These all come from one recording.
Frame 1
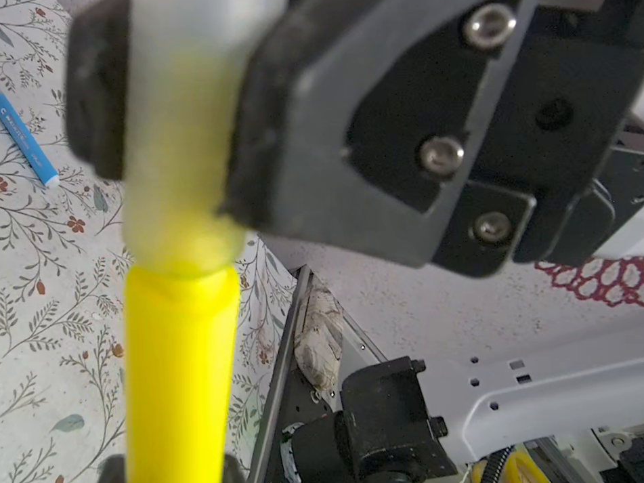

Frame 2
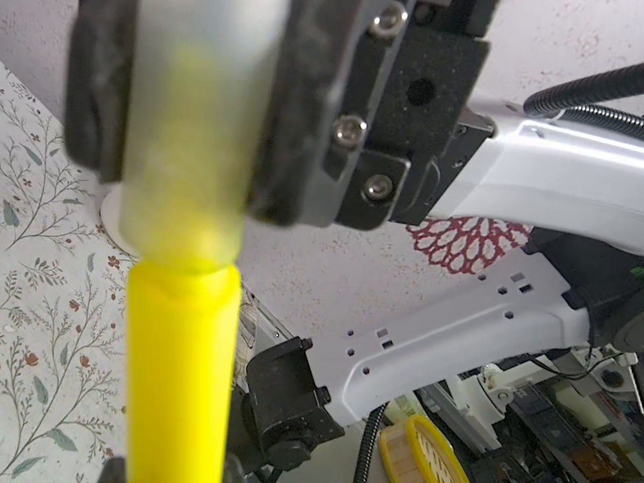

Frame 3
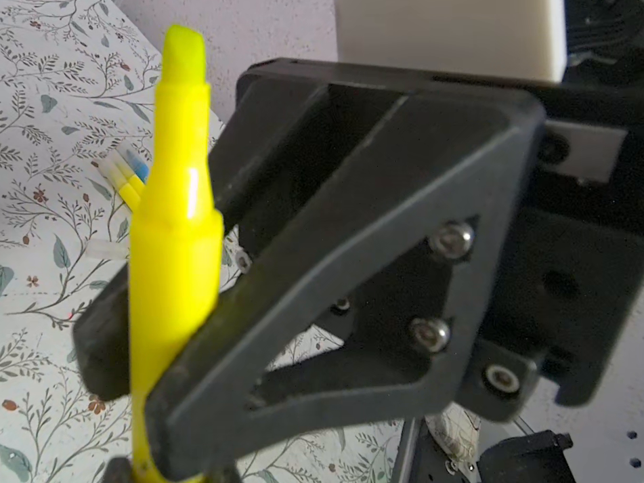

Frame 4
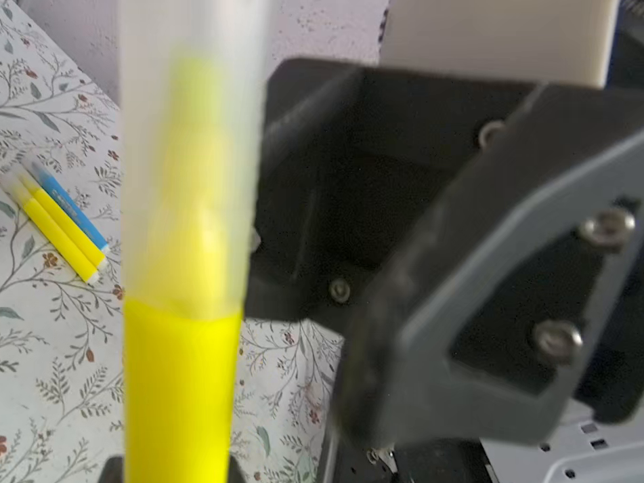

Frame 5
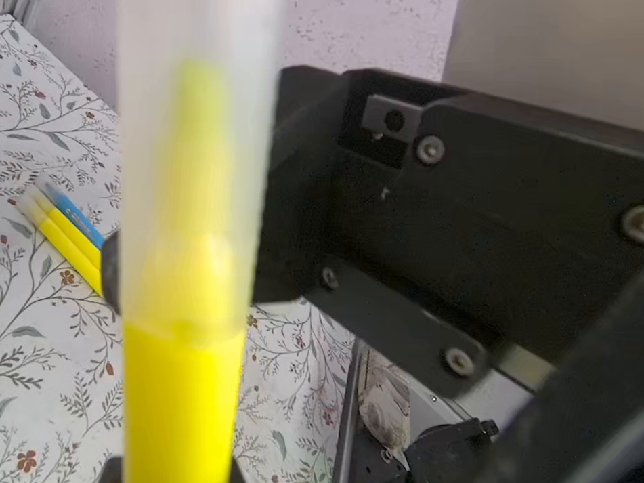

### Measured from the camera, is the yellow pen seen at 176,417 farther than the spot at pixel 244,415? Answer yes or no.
No.

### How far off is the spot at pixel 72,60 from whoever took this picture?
The camera is 0.674 metres from the spot at pixel 72,60.

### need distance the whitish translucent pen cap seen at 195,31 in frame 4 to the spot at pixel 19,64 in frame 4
Around 0.590 metres.

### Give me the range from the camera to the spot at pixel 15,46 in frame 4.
About 0.490 metres from the camera.

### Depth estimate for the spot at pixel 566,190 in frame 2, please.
The camera is 0.317 metres from the spot at pixel 566,190 in frame 2.

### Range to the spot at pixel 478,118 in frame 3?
Around 0.094 metres.

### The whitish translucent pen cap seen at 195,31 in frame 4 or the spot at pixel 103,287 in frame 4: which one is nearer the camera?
The whitish translucent pen cap seen at 195,31 in frame 4 is the nearer one.

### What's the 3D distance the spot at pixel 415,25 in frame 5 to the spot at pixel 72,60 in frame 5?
Looks like 0.526 metres.

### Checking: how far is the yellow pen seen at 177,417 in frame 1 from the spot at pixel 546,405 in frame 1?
About 0.366 metres apart.

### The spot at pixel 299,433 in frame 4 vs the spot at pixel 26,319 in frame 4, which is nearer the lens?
The spot at pixel 26,319 in frame 4 is nearer the lens.

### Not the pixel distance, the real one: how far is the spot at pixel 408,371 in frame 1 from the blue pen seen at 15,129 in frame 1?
Best guess: 0.389 metres.

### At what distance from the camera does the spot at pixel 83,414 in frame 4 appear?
Maybe 0.304 metres.

